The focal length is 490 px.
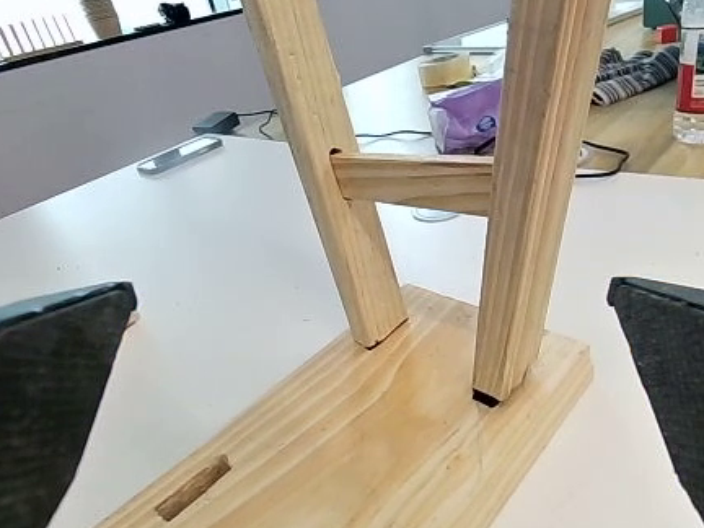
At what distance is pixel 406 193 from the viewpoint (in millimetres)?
241

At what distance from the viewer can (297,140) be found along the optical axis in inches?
10.42

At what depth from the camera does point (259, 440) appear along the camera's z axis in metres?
0.264

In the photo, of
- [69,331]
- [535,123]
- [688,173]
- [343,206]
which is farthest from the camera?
[688,173]

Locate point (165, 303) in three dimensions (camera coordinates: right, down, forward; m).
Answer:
(-0.178, 0.038, 0.477)

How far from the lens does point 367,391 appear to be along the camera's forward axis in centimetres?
27.5

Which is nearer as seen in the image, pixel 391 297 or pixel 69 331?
pixel 69 331

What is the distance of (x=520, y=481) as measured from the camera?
0.231 metres

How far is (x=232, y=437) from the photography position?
272 mm

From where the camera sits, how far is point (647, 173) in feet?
1.596

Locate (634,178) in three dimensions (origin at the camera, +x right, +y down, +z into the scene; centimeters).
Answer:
(26.2, -7.9, 45.3)

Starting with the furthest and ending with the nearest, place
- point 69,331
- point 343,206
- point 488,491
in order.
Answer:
point 343,206
point 488,491
point 69,331

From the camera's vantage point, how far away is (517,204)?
18.3cm

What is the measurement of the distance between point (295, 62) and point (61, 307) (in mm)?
209

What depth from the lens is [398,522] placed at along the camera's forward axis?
20.5 cm

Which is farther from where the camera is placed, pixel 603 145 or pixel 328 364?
pixel 603 145

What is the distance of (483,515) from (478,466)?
0.020 m

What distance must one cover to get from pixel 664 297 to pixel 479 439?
168 millimetres

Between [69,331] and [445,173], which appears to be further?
[445,173]

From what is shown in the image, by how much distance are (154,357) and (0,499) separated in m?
0.362

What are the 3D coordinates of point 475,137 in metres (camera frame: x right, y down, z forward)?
(0.165, -0.169, 0.662)

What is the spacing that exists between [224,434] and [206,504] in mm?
43

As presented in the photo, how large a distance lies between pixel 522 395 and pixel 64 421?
0.715 ft
